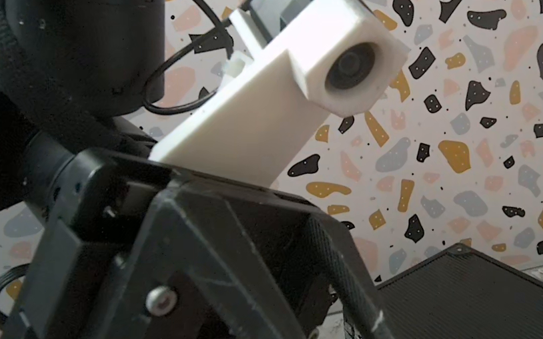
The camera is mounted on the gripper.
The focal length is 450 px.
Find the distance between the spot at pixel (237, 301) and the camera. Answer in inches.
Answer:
4.6 inches
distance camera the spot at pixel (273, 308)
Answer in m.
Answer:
0.114 meters
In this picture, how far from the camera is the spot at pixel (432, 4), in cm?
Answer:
59.8 centimeters
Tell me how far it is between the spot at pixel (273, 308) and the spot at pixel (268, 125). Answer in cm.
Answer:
6.8 centimeters
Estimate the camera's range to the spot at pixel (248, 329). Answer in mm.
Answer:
114 millimeters
